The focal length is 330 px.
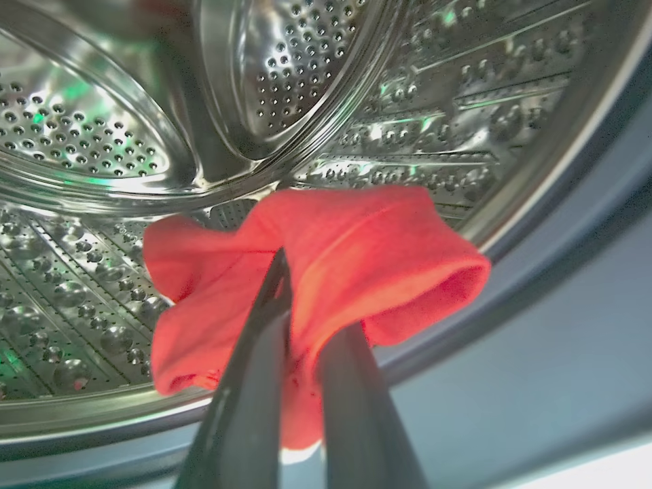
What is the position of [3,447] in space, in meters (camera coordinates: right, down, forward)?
(-0.154, 0.097, 0.145)

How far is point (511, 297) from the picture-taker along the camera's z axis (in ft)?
0.516

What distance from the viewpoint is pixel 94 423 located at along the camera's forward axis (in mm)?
176

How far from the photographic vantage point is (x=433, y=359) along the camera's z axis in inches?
7.20

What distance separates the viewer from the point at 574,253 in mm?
138

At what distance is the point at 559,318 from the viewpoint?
5.57 inches

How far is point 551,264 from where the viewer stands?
14.5cm

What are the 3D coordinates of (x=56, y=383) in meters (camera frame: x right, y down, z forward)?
(-0.164, 0.085, 0.191)

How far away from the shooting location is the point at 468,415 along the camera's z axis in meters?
0.165

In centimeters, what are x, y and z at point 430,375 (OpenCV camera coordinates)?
(5.5, 7.0, 18.2)

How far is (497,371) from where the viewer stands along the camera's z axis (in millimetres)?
160

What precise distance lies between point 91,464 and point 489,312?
0.711 feet

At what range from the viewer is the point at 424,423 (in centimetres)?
17.7
